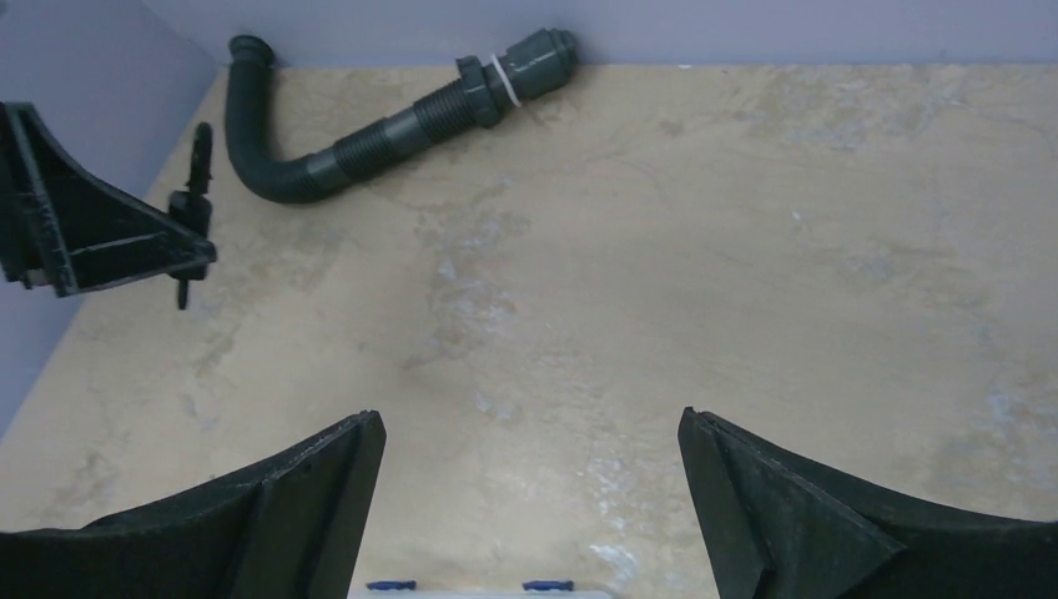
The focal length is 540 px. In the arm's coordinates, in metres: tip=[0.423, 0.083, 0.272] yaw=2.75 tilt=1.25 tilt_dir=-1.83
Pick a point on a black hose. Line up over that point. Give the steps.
Black hose: pixel (472, 102)
Spot straight below the gripper: (673, 527)
Error right in the image ~ -0.129 m
Error up in the image ~ 0.369 m
Image right, in the arm's axes = (cos(yaw), sin(yaw)) = (cos(2.75), sin(2.75)) = (-0.924, 0.382)
Image up, in the arm's axes = (-sin(yaw), cos(yaw)) = (-0.382, -0.924)
Move = error right * image right + error up * image up = -0.129 * (-0.924, 0.382) + 0.369 * (-0.382, -0.924) = (-0.022, -0.390) m
Target = tip + move = (0.423, 0.083) + (-0.022, -0.390) = (0.401, -0.307) m
Length of the move = sqrt((-0.022)**2 + (-0.390)**2) = 0.391 m
Lined up to begin with (within 0.02 m)? 0.391 >= 0.02, so no
